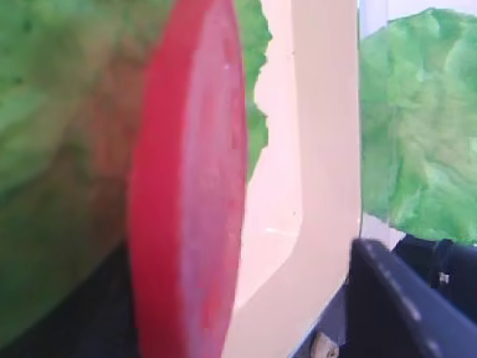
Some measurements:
Estimate how far the tomato slice near (x=186, y=204) sits to the left or right of the gripper tips.
Left by 0.4 inches.
Teleop check: in the wrist view, should I jog up or down to line up with the tomato slice near (x=186, y=204), and how far?
Up by 1.0 inches.
